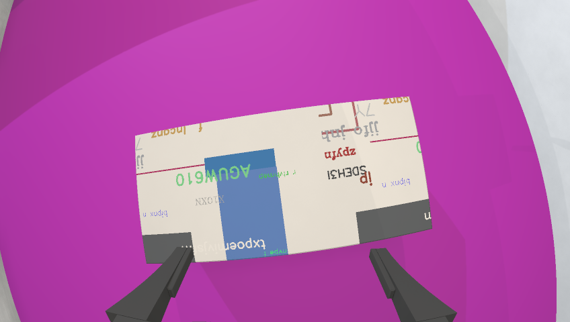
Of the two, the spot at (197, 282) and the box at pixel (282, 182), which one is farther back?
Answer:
My answer is the spot at (197, 282).
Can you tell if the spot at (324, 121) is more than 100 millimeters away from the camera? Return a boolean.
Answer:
True
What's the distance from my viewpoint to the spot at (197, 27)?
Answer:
I'd estimate 325 millimeters.
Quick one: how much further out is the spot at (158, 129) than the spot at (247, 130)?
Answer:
Approximately 106 millimeters.
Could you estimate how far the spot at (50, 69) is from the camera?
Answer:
Depth: 335 millimeters.
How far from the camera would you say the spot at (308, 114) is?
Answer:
It's 202 millimeters away.
